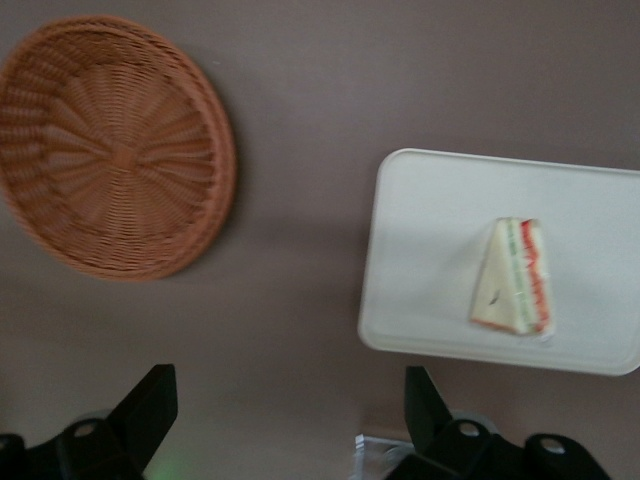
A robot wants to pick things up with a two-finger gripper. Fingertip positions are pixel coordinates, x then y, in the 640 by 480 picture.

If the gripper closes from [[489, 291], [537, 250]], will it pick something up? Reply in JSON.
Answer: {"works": false, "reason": "slips"}

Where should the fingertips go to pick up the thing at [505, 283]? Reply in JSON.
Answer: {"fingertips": [[491, 327], [565, 293]]}

